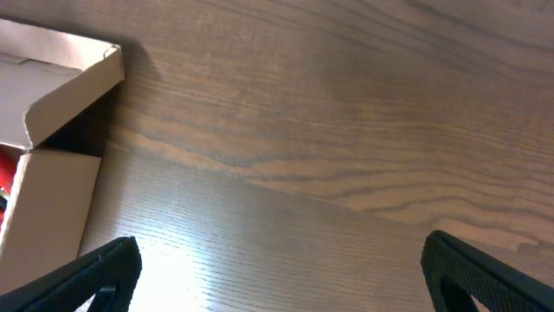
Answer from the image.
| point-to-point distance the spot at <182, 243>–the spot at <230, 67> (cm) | 21.3 |
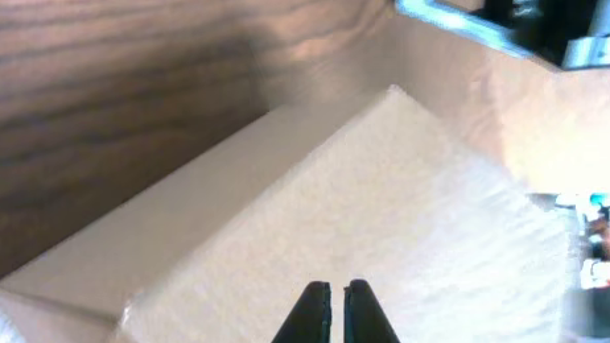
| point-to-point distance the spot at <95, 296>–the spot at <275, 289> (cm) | 5.4 |
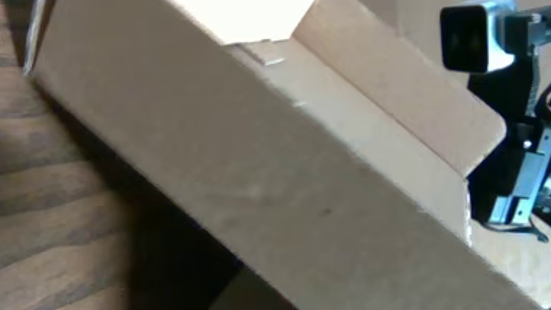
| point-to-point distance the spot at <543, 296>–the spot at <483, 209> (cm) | 81.3 |
